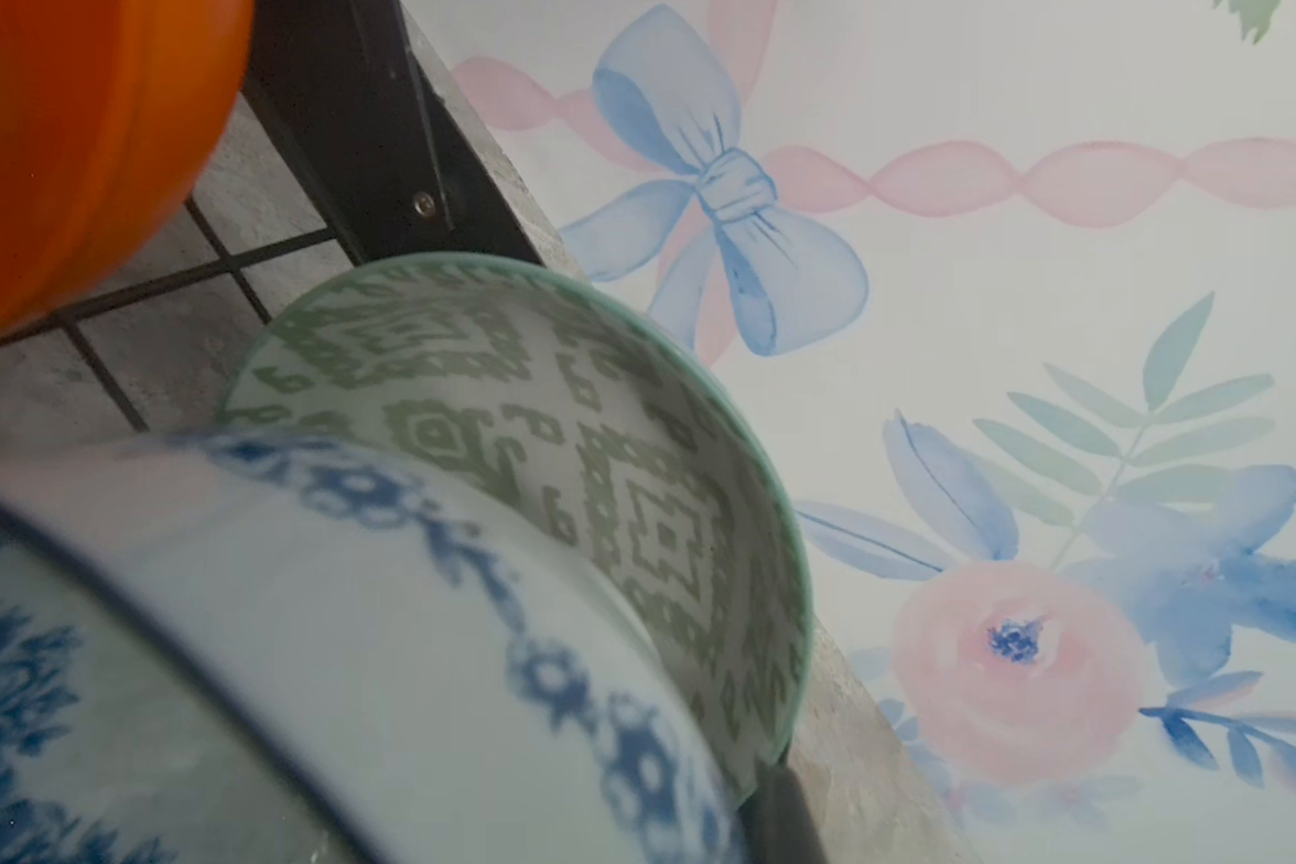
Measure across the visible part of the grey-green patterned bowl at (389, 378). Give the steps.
Physical size ~ 10.0 cm
Opposite edges: (319, 288), (809, 642)
Apparent size = sqrt((809 - 319)**2 + (642 - 288)**2) = 604 px
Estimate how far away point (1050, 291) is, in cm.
29.5
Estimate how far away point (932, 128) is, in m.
0.28
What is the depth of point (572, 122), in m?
0.31
